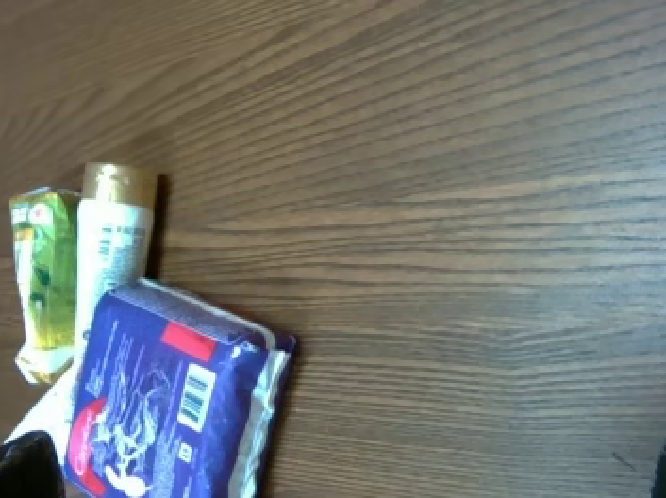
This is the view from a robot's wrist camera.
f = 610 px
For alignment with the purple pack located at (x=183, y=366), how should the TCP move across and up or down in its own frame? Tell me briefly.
Go 9.3 cm left and 12.8 cm down.
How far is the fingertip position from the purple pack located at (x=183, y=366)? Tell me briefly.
25.5 cm away.
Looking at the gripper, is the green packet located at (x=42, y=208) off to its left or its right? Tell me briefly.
For the green packet located at (x=42, y=208), it's left.
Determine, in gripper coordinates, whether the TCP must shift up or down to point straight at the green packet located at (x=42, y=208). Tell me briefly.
It's down in the gripper's frame.
